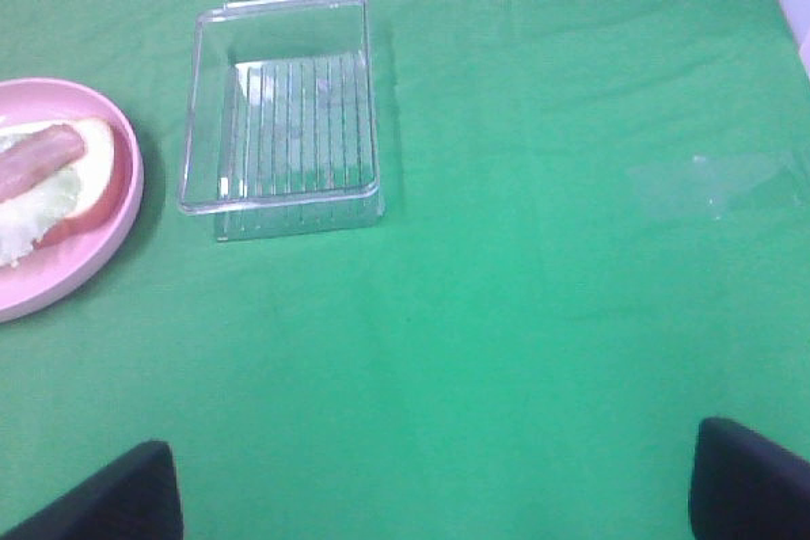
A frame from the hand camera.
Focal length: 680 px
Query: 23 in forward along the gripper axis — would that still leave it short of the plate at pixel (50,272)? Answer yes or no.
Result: No.
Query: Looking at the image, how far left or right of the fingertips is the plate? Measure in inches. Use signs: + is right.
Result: -9.7
